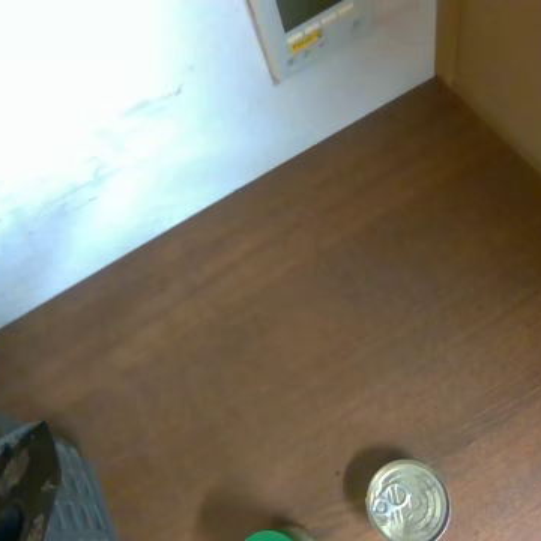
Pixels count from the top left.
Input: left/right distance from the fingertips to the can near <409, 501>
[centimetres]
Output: Right: 8.7 centimeters
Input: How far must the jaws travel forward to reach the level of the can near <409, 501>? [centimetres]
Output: 24.4 centimeters
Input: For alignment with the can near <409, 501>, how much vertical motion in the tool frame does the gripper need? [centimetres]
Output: Down: 30.6 centimeters
